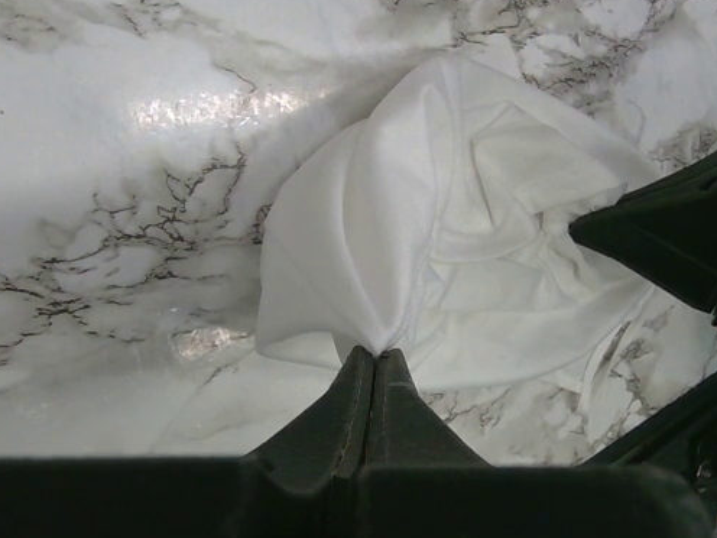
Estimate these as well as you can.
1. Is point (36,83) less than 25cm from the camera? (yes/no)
yes
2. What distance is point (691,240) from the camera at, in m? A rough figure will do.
It's 0.25m away.
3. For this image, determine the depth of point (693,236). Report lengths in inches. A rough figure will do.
Close to 10in.
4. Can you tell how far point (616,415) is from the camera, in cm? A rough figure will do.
It's about 39cm away.
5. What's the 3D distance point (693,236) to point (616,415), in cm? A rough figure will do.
Around 19cm, point to point.
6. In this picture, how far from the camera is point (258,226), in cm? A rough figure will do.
It's roughly 23cm from the lens.
